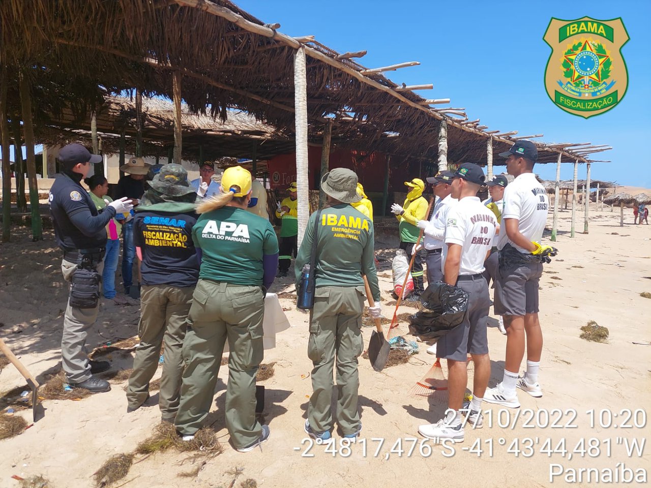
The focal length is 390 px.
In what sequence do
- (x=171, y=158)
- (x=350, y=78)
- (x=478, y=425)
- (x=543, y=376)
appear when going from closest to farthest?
(x=478, y=425)
(x=543, y=376)
(x=350, y=78)
(x=171, y=158)

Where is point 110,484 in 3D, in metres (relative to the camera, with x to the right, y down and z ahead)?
(-1.24, 1.39, 2.23)

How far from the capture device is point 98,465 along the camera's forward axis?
94.5 inches

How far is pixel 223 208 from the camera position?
2.51 meters

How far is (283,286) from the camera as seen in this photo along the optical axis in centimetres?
666

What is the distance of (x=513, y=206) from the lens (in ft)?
10.1

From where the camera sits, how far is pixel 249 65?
598cm

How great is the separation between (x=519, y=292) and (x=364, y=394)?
1548 millimetres

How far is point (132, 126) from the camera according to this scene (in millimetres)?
9672

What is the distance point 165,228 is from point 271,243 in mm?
782

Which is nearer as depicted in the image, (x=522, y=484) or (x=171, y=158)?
(x=522, y=484)

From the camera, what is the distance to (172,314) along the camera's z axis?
280 centimetres

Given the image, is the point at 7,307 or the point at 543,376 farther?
the point at 7,307

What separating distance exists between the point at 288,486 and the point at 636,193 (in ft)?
191

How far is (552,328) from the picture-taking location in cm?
514

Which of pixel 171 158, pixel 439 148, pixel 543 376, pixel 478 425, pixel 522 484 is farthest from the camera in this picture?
pixel 171 158

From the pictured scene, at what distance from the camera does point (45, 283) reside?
5512 millimetres

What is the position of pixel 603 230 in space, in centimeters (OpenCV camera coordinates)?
(1553, -78, 2152)

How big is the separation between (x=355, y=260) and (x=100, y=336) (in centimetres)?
331

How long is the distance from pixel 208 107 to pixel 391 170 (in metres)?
8.72

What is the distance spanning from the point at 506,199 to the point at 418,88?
486cm

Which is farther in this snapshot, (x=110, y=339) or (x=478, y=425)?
(x=110, y=339)

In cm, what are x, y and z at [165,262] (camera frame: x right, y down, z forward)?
(-114, 13, 274)
